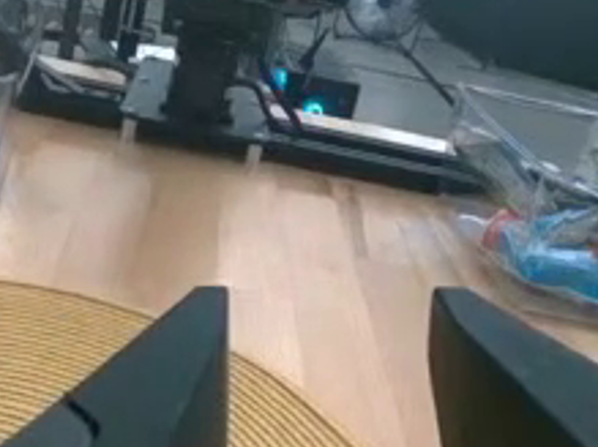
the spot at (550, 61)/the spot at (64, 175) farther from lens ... The spot at (550, 61)
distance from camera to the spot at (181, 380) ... 0.078 metres
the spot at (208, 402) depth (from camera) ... 0.083 metres
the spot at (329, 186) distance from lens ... 0.742 metres
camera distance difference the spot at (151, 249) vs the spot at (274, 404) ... 0.120 metres
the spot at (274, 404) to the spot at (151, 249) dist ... 0.162 metres
